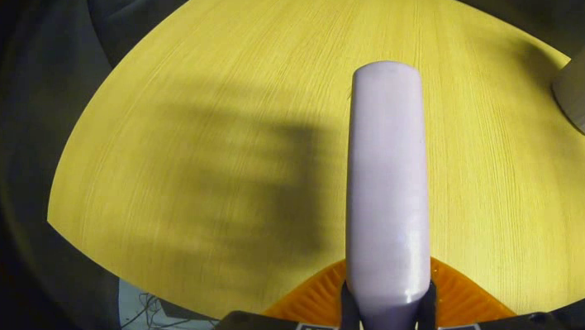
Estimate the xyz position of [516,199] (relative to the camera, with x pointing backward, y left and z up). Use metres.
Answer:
(-0.223, -0.251, -0.055)

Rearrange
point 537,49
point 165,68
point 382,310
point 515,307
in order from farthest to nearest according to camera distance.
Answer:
1. point 537,49
2. point 165,68
3. point 515,307
4. point 382,310

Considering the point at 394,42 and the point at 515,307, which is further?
the point at 394,42

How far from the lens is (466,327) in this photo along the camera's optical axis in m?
0.057

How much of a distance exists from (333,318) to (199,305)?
0.165m

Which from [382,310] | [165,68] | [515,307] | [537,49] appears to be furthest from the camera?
[537,49]

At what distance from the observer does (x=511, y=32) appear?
1.240 feet

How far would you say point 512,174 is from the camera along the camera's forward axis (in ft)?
0.777

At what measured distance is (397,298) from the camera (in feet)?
0.293

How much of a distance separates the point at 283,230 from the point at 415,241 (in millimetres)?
142

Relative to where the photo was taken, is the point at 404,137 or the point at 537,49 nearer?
the point at 404,137

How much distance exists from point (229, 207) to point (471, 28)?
0.540 meters

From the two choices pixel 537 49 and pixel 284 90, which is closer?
pixel 284 90

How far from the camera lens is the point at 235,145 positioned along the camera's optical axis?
0.842ft

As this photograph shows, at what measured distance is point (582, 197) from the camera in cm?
20.8

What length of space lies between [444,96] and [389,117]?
0.242m

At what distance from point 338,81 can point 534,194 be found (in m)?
0.297

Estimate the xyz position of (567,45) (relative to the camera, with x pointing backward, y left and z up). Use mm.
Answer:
(-322, -662, 347)

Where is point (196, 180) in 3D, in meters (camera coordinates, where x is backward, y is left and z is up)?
(-0.241, 0.093, -0.018)

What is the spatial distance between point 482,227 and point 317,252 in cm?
17.0

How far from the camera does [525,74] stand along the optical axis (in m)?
0.316

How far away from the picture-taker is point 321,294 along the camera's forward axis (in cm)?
10.4

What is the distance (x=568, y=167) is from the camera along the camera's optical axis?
23.4 centimetres
